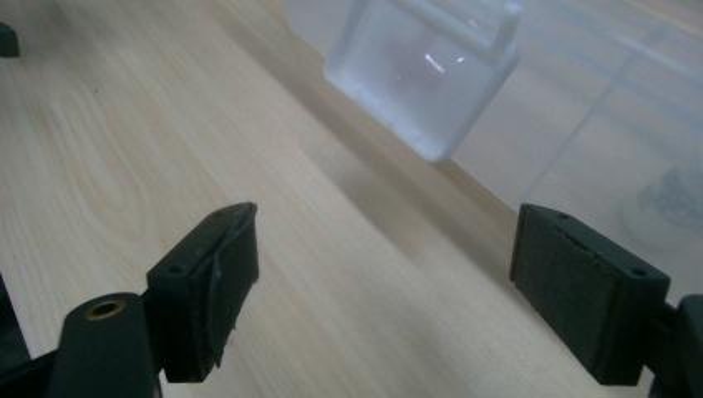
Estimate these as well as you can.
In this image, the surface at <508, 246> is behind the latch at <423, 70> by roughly 4cm.
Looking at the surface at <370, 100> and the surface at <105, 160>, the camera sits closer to the surface at <370, 100>.
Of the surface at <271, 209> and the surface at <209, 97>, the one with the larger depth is the surface at <209, 97>.
